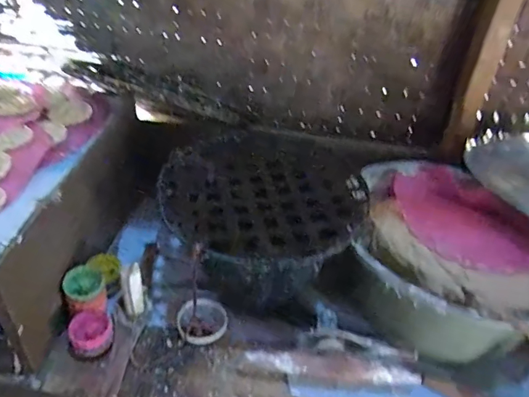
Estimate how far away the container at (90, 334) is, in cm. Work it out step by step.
Endpoints: (89, 311), (89, 358)
Actual span ≈ 7.7 cm
Apparent span = 358 - 311 = 47 px
Focal length ≈ 430 px
Depth = focal length × actual span / apparent span = 430 × 7.7 / 47 = 70.4 cm
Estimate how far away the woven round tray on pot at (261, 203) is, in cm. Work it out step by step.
Endpoints: (159, 203), (366, 204)
Actual span ≈ 36.7 cm
Apparent span = √((366 - 159)² + (204 - 203)²) = 207 px
Depth = focal length × actual span / apparent span = 430 × 36.7 / 207 = 76.2 cm
